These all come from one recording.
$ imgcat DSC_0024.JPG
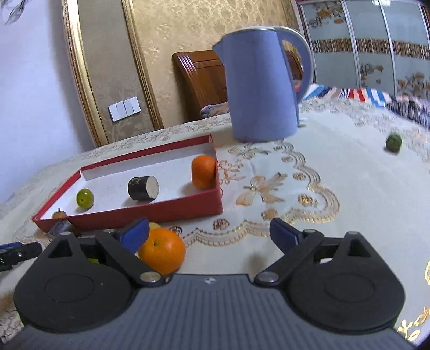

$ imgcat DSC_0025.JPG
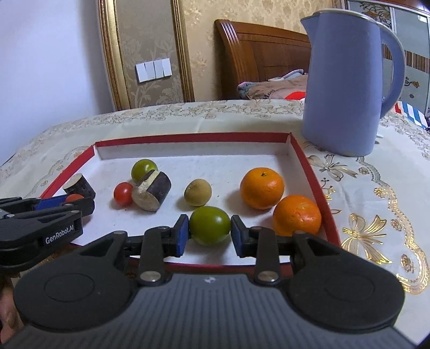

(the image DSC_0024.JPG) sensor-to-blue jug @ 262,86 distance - 35 centimeters
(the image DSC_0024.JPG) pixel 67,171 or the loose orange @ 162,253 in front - The loose orange @ 162,253
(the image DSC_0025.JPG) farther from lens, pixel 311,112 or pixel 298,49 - Pixel 298,49
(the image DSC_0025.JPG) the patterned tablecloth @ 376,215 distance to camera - 16 centimeters
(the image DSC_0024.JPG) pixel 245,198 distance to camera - 24 centimeters
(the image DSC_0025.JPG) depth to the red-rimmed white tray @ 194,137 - 28 centimeters
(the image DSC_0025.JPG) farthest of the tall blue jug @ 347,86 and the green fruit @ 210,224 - The tall blue jug
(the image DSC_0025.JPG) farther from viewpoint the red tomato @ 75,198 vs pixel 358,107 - Pixel 358,107
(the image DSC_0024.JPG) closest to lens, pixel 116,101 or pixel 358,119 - Pixel 358,119
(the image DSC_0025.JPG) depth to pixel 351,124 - 25 centimeters
